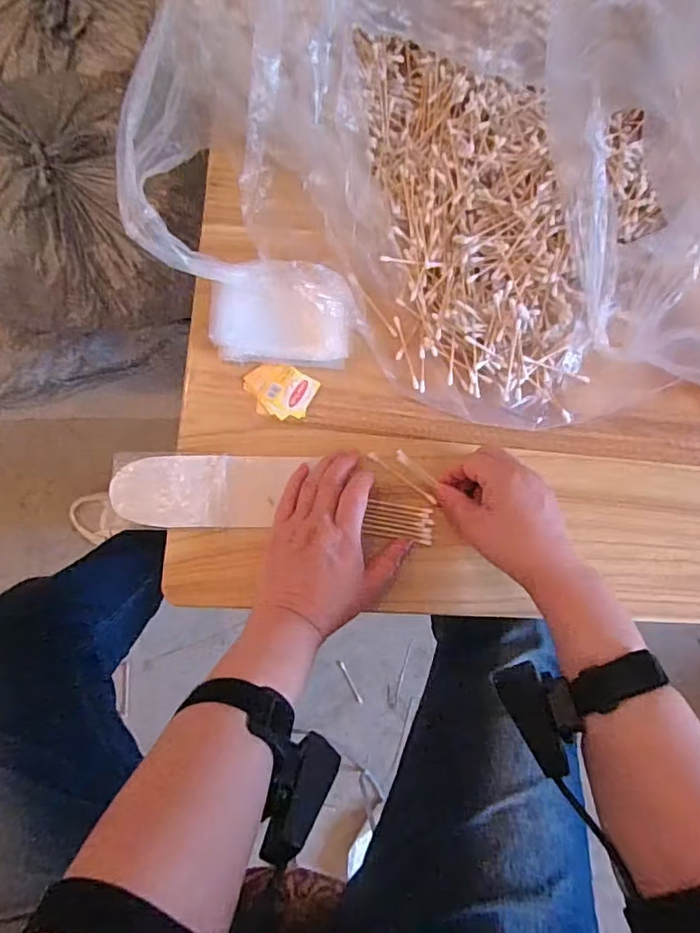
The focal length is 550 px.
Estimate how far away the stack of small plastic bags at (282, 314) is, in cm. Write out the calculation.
Edge pixels: (210, 313), (355, 313)
True span ≈ 12.4 cm
Span in pixels = 355 − 210 = 145 px
Distance from the camera = focal length × true span ÷ span in pixels = 550 × 12.4 ÷ 145 = 47.0 cm
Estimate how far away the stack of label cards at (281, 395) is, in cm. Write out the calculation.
Edge pixels: (243, 387), (320, 387)
True span ≈ 6.8 cm
Span in pixels = 320 − 243 = 77 px
Distance from the camera = focal length × true span ÷ span in pixels = 550 × 6.8 ÷ 77 = 48.6 cm
